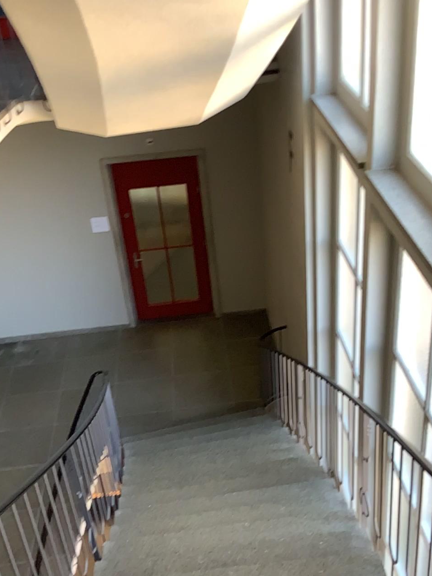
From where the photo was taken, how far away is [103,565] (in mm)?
4046

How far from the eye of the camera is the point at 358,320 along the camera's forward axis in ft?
15.7

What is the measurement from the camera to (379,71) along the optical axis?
3.97m

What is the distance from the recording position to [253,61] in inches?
186

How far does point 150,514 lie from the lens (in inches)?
189

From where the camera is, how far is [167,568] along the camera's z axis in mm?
3873

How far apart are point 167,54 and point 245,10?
0.65 m

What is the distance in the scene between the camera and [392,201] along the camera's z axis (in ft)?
12.6

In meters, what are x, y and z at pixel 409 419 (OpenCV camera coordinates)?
(1.16, 0.78, 4.23)

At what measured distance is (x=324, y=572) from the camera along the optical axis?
362cm

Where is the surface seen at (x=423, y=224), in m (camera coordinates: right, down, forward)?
(1.00, -0.31, 3.48)

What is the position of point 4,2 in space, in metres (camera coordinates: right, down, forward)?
(-0.98, -1.32, 3.51)

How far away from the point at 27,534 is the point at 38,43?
2.57 metres

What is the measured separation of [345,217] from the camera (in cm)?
494
